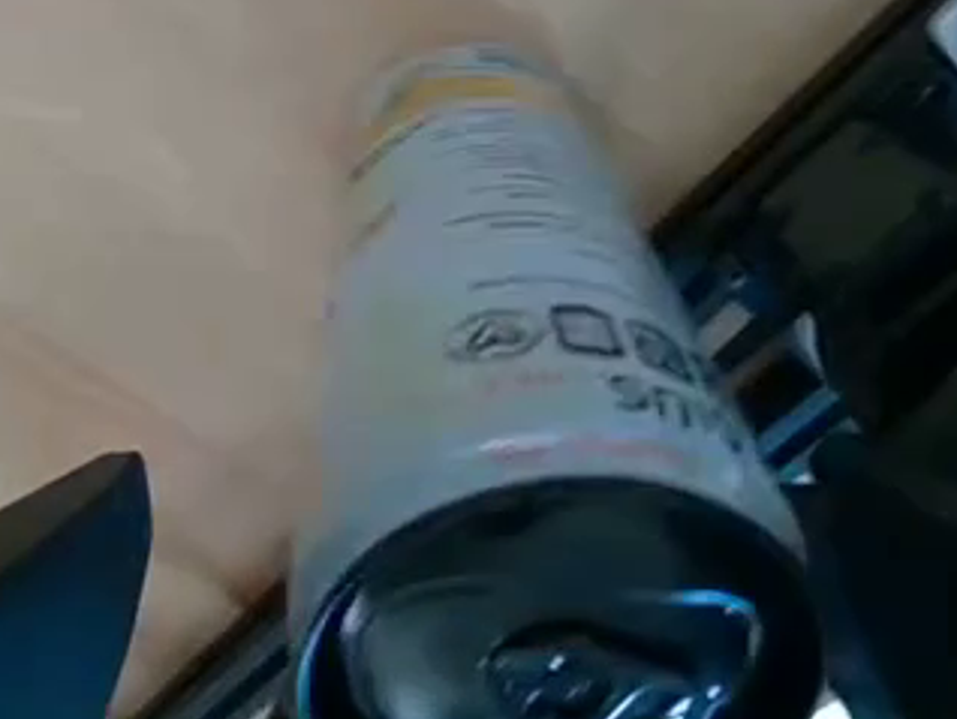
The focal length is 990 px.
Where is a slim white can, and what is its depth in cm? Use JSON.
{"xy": [546, 512], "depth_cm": 9.2}
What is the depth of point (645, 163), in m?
0.23
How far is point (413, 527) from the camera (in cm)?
9.3
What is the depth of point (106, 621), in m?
0.09
